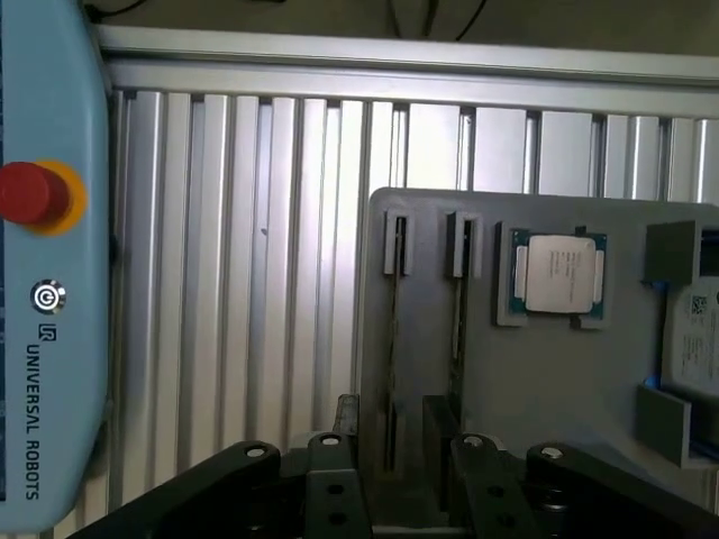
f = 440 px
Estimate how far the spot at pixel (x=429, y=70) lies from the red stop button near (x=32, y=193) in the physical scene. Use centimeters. About 22.0 centimetres
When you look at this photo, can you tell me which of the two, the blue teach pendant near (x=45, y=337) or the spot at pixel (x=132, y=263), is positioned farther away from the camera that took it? The spot at pixel (x=132, y=263)
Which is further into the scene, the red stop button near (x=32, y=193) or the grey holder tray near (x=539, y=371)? The grey holder tray
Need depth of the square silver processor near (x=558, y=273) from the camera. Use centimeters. About 24.2 centimetres
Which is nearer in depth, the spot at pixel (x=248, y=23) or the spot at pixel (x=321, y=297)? The spot at pixel (x=321, y=297)
